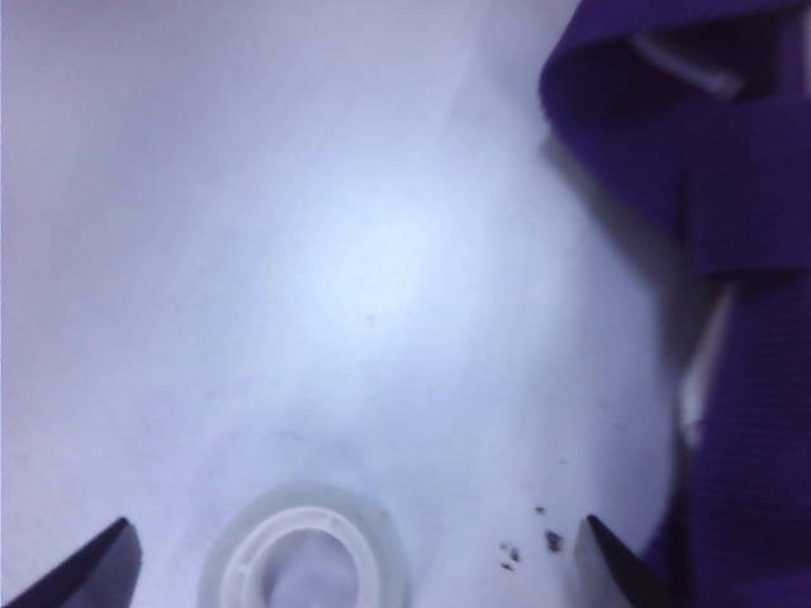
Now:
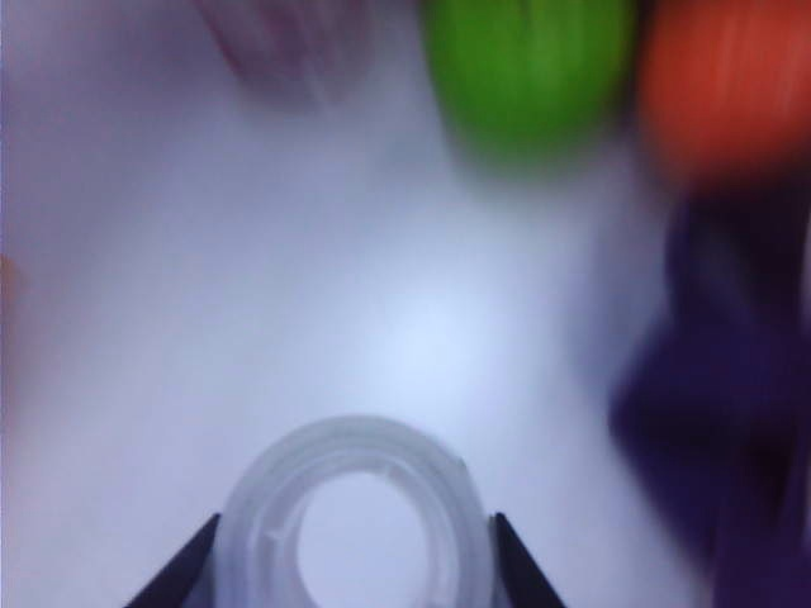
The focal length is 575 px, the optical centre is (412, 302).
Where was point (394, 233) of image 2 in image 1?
out of view
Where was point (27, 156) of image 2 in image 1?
out of view
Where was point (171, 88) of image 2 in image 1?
out of view
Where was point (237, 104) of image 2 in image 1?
out of view
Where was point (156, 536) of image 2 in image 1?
out of view
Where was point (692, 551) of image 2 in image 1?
[648, 264]
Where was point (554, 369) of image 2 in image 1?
[467, 74]
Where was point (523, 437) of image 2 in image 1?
[433, 158]
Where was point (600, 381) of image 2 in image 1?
[525, 83]
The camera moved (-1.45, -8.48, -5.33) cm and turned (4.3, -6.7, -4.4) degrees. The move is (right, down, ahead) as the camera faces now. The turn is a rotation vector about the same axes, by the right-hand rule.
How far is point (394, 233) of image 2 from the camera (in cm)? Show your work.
Same point in image 1: out of view, so can't triangulate
Depth by eye ≈ 26.8 cm
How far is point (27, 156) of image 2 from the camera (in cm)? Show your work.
Same point in image 1: out of view, so can't triangulate
Depth by eye ≈ 30.8 cm
